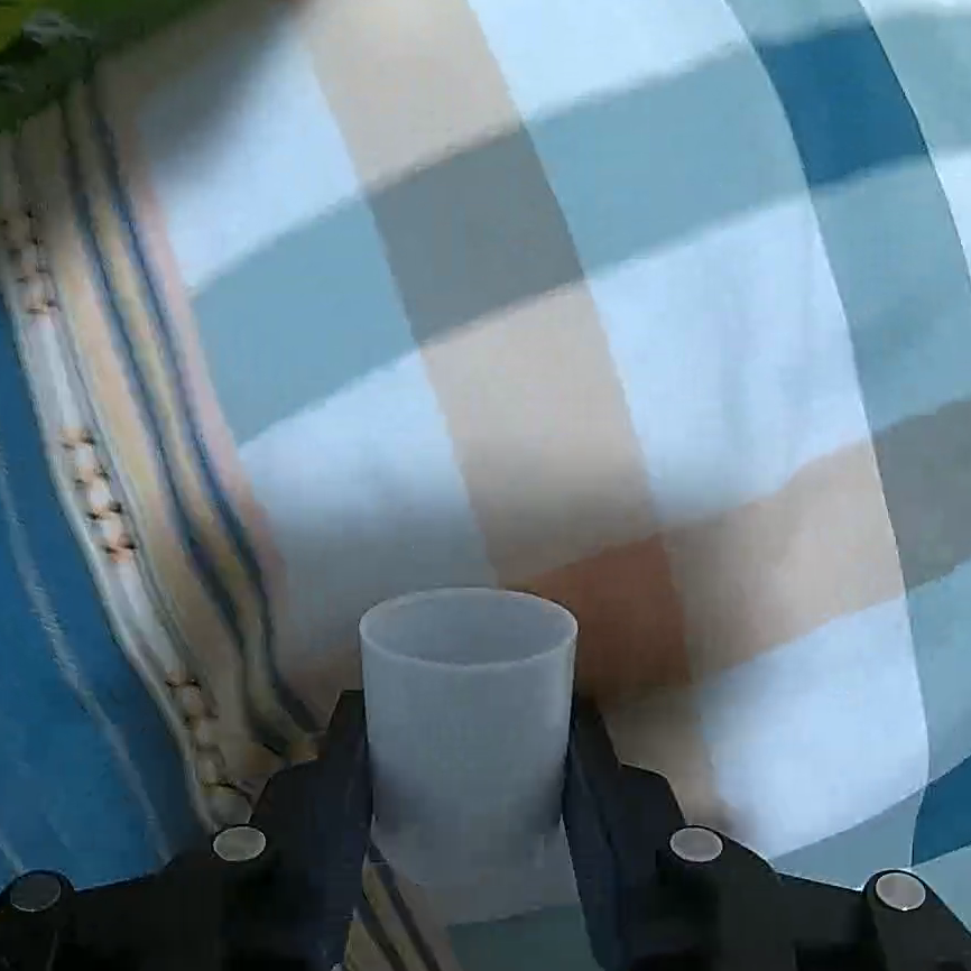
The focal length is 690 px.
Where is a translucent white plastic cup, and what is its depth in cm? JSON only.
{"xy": [466, 672], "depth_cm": 9.3}
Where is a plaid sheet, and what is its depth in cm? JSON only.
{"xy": [747, 221], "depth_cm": 10.1}
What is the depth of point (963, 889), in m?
0.125
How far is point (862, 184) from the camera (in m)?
0.096
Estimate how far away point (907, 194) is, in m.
0.095
